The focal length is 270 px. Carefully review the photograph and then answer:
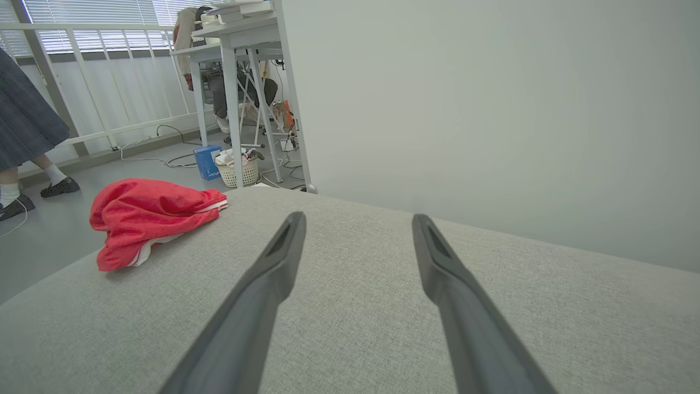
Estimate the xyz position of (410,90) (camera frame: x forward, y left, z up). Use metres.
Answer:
(0.575, -0.133, 0.227)

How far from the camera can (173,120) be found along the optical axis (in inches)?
110.76

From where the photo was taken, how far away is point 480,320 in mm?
64

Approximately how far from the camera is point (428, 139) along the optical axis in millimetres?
597

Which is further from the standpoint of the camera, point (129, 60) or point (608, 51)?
point (129, 60)

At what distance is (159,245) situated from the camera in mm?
413

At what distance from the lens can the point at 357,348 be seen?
0.23 m

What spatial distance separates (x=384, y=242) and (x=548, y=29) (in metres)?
0.42

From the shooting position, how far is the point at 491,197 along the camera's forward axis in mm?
568

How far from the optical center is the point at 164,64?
2693 mm

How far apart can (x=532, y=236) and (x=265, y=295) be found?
2.040ft

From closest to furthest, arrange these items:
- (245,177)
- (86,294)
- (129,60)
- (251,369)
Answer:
(251,369) < (86,294) < (245,177) < (129,60)

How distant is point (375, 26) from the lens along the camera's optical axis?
0.56 m

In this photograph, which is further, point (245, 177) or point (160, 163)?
point (160, 163)

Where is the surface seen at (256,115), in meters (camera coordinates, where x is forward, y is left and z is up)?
(2.676, 0.924, 0.812)

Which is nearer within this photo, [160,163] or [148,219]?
[148,219]

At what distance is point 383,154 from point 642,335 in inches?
21.35

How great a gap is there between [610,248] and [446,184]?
316 millimetres

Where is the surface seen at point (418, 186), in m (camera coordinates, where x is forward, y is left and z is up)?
(0.660, -0.169, 0.023)

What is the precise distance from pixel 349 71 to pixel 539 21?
0.38 m

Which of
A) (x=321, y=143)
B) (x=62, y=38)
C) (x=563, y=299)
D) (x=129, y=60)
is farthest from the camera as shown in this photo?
(x=129, y=60)

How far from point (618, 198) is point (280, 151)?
6.895ft

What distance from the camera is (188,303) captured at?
0.972 ft
